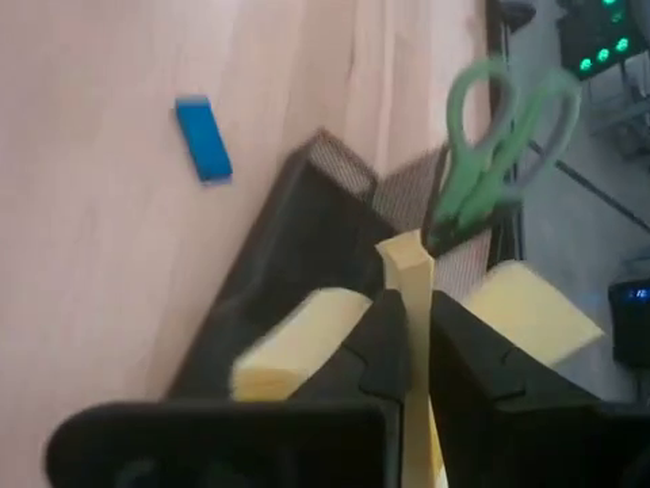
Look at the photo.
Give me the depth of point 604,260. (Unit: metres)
2.527 metres

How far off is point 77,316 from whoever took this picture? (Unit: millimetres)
209 millimetres

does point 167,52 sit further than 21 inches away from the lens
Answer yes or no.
no

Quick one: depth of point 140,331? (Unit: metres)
0.221 metres

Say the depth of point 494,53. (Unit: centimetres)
49.6 centimetres

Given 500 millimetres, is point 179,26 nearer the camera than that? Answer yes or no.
yes

